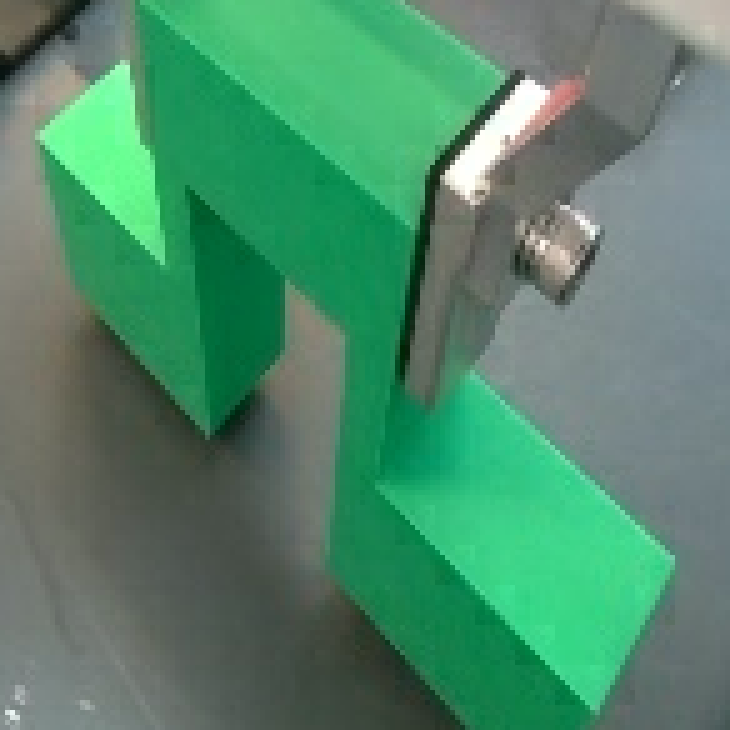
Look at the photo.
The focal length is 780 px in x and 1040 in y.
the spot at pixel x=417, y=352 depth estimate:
13.2 centimetres
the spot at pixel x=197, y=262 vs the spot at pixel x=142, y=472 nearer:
the spot at pixel x=197, y=262
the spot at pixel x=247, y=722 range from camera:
18.9 centimetres
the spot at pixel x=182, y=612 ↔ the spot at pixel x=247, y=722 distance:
2.7 centimetres
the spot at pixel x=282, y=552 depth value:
20.9 centimetres
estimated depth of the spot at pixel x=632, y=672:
20.9 centimetres
